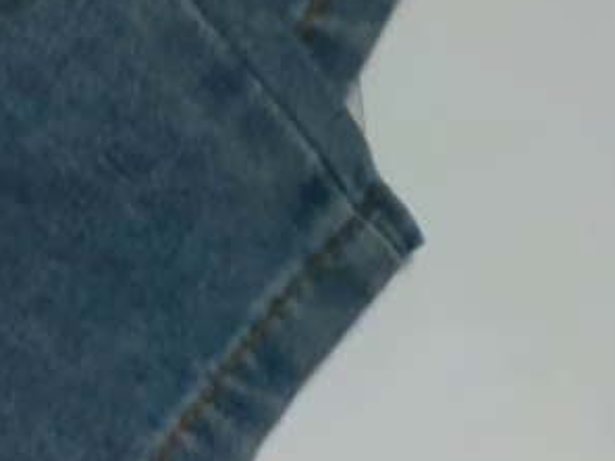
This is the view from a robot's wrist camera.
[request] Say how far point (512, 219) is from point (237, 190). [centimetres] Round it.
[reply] 8 cm
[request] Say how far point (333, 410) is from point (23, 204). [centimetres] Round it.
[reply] 8 cm
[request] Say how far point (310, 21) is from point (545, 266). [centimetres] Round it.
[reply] 9 cm
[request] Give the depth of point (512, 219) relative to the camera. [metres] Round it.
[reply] 0.29 m
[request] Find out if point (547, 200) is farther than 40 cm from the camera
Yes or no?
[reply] no
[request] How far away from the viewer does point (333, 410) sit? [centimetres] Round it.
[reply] 26 cm
